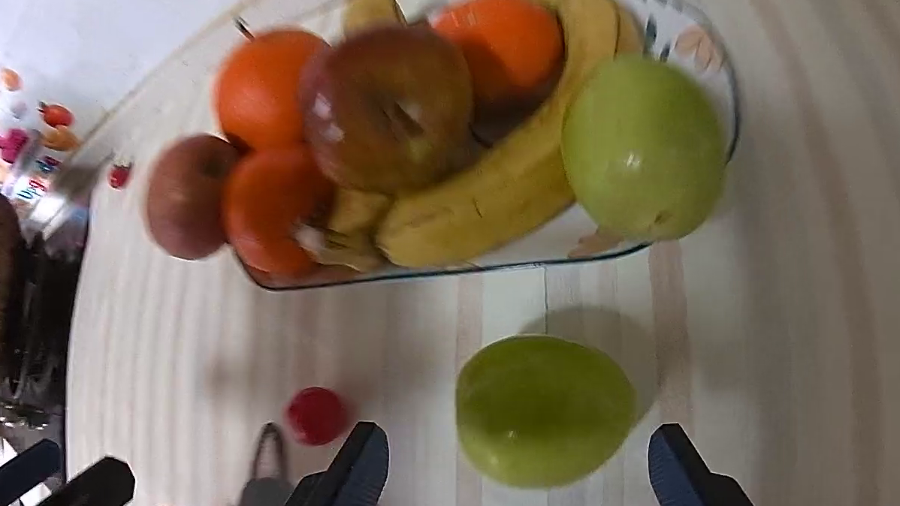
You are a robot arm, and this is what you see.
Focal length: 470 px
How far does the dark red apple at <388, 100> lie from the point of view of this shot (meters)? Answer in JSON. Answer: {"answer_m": 0.135}
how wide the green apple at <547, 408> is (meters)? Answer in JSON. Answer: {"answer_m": 0.059}
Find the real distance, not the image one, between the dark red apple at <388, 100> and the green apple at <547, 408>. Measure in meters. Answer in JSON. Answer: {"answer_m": 0.110}
